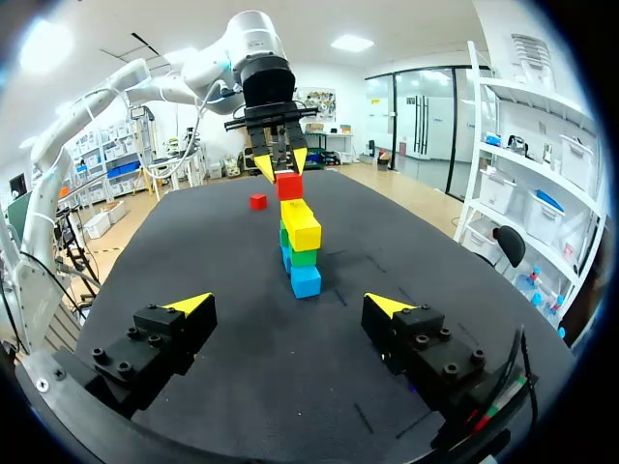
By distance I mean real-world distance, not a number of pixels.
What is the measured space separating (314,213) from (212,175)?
3.88 meters

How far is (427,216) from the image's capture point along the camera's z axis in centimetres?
211.3

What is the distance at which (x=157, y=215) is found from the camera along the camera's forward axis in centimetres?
48.0

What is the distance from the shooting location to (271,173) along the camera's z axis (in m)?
0.25

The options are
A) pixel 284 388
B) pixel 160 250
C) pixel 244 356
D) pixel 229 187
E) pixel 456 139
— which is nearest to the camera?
pixel 284 388

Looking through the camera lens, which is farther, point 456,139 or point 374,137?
point 374,137

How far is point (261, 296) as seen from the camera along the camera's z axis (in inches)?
9.55

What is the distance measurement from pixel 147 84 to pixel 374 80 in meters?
5.21

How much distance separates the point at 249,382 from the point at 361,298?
163 mm

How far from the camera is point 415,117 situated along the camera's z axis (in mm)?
3110

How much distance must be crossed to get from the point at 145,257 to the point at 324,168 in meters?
4.25

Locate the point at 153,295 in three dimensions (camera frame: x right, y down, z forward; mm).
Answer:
(-206, 101, 229)

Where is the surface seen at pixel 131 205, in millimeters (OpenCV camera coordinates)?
(-2972, -357, 2782)

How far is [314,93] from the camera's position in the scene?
3.93m

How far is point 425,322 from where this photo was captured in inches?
2.29

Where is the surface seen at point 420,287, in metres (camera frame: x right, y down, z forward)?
(0.173, 0.087, 0.238)

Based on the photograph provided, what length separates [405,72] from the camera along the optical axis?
9.340 ft

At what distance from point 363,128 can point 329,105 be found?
1.04 metres

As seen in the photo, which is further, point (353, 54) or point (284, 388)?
point (353, 54)

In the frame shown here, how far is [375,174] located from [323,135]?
4.611ft

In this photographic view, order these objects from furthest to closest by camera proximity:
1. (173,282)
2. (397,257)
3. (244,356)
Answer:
(397,257) > (173,282) > (244,356)

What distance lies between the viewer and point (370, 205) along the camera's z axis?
0.49 metres

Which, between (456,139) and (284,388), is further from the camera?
(456,139)
